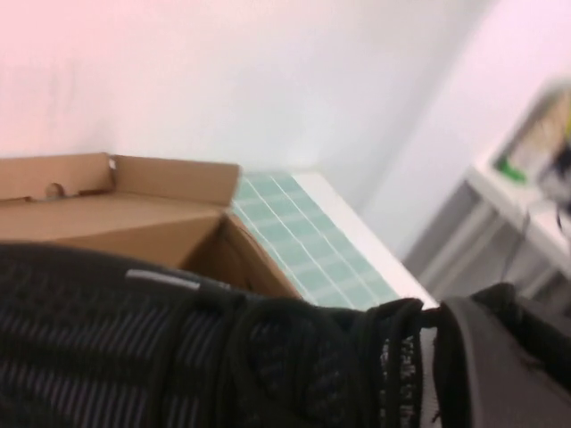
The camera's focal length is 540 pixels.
Seen from the camera, which is farther off, the spot at pixel (495, 257) or the spot at pixel (255, 92)?
The spot at pixel (495, 257) is more distant.
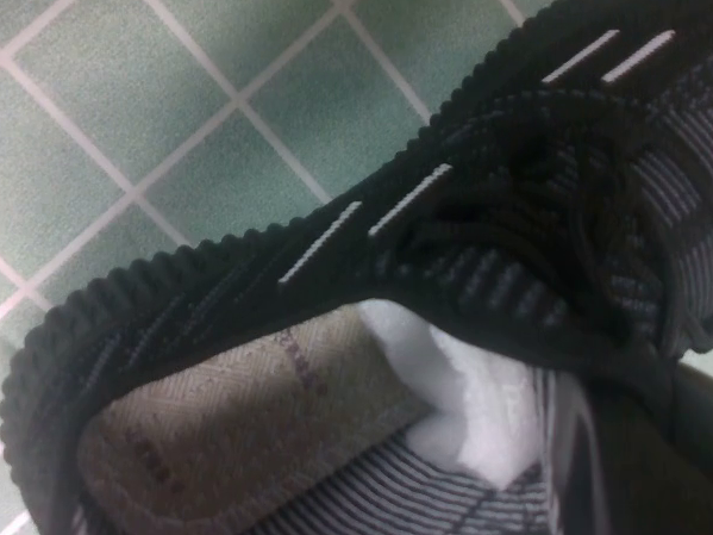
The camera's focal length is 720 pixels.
Seen from the camera, which is farther off, the spot at pixel (639, 526) or the spot at pixel (254, 181)?
The spot at pixel (254, 181) is more distant.
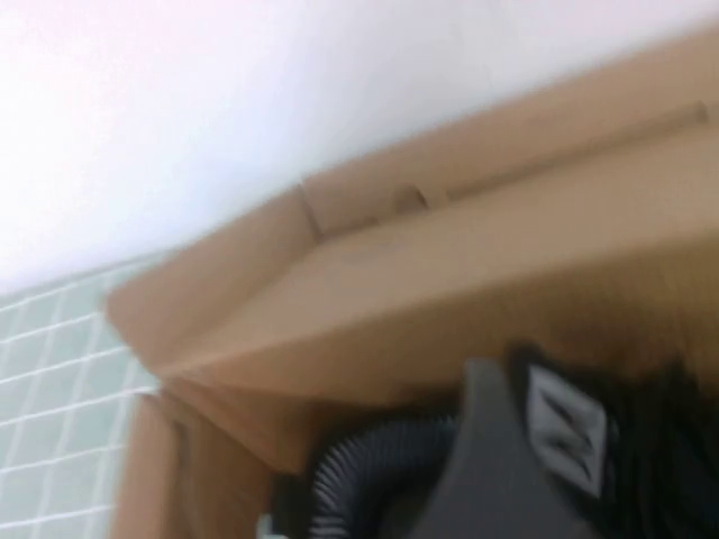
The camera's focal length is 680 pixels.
Seen from the camera, which is farther off, the spot at pixel (495, 394) or the spot at pixel (499, 481)?
The spot at pixel (495, 394) is more distant.
